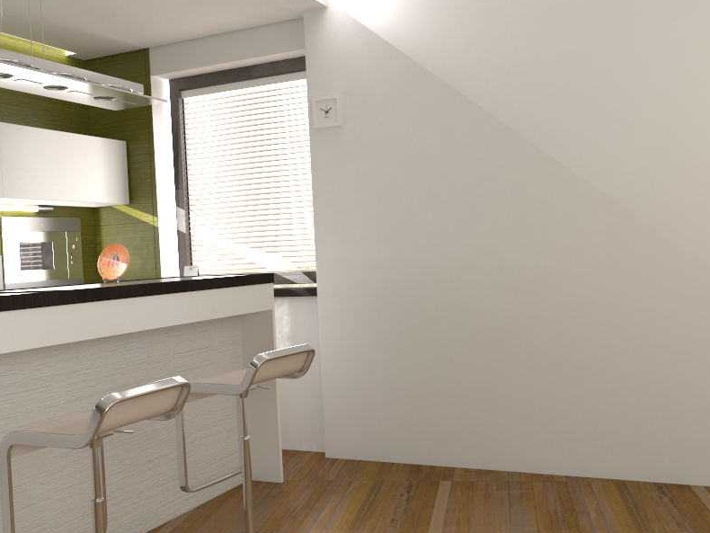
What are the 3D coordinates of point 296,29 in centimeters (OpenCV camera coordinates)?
(-36, -146, 489)

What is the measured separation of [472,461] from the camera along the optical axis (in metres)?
4.40

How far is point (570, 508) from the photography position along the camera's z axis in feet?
12.0

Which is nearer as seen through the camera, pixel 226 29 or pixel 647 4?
pixel 647 4

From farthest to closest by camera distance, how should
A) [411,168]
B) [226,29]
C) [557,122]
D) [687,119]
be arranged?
[226,29]
[411,168]
[557,122]
[687,119]

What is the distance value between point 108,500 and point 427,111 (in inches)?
102

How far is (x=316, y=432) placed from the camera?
16.2ft

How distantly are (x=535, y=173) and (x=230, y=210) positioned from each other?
84.5 inches

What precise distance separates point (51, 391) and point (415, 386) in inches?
82.0

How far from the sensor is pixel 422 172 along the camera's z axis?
4457 mm

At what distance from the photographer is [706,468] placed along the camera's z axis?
389cm

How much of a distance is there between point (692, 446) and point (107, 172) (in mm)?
3876

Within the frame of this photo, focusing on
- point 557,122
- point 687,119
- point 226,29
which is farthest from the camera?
point 226,29

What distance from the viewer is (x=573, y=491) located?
3.92 metres

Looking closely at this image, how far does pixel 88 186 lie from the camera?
512 centimetres

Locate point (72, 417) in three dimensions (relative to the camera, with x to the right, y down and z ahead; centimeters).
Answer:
(-90, 48, 253)

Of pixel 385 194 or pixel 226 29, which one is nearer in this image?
pixel 385 194

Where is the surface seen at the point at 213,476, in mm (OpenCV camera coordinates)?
(-727, 1080, 4082)

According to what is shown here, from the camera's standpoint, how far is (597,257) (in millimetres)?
4079

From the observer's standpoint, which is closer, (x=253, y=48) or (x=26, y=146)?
(x=26, y=146)

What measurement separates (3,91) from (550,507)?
4.00 metres

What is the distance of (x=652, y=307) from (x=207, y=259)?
115 inches

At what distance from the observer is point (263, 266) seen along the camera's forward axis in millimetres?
5281
